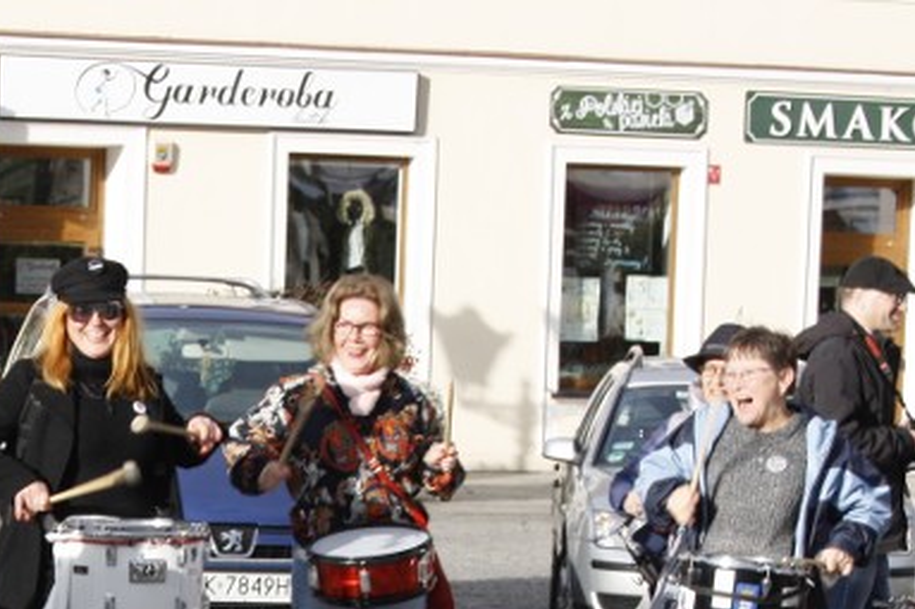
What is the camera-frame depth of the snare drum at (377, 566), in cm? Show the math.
Edge pixels: (308, 570), (433, 558)
Physical size parallel to the image plane ≈ 38.4 cm
Size in pixels = √((433 - 308)² + (570 - 558)²) = 126 px
Focal length ≈ 4630 px
Depth = focal length · physical size / size in pixels = 4630 · 38.4 / 126 = 1411.0 cm
